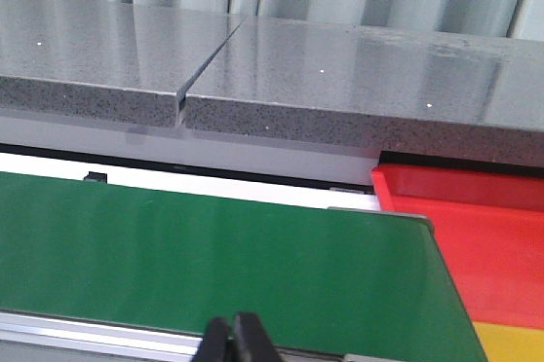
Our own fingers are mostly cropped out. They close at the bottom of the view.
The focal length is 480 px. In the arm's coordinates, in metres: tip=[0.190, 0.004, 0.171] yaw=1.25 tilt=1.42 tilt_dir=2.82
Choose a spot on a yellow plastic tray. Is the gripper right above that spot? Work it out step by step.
Yellow plastic tray: at (504, 349)
Going straight down, the gripper lands: below the picture
Gap right in the picture ≈ 0.187 m
Gap up in the picture ≈ 0.159 m
Picture right, in the arm's axes = (cos(yaw), sin(yaw)) = (cos(1.25), sin(1.25)) = (0.315, 0.949)
Picture up, in the arm's axes = (-sin(yaw), cos(yaw)) = (-0.949, 0.315)
Move = gap right * picture right + gap up * picture up = 0.187 * (0.315, 0.949) + 0.159 * (-0.949, 0.315) = (-0.092, 0.228) m
Target = tip + move = (0.190, 0.004) + (-0.092, 0.228) = (0.098, 0.232) m
Distance to move = sqrt((-0.092)^2 + 0.228^2) = 0.246 m
Lined up (within 0.02 m)? 0.246 >= 0.02, so no
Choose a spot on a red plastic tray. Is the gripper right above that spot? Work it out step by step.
Red plastic tray: at (466, 243)
Going straight down, the gripper lands: below the picture
Gap right in the picture ≈ 0.228 m
Gap up in the picture ≈ 0.311 m
Picture right, in the arm's axes = (cos(yaw), sin(yaw)) = (cos(1.25), sin(1.25)) = (0.315, 0.949)
Picture up, in the arm's axes = (-sin(yaw), cos(yaw)) = (-0.949, 0.315)
Move = gap right * picture right + gap up * picture up = 0.228 * (0.315, 0.949) + 0.311 * (-0.949, 0.315) = (-0.223, 0.314) m
Target = tip + move = (0.190, 0.004) + (-0.223, 0.314) = (-0.033, 0.318) m
Distance to move = sqrt((-0.223)^2 + 0.314^2) = 0.385 m
Lined up (within 0.02 m)? 0.385 >= 0.02, so no
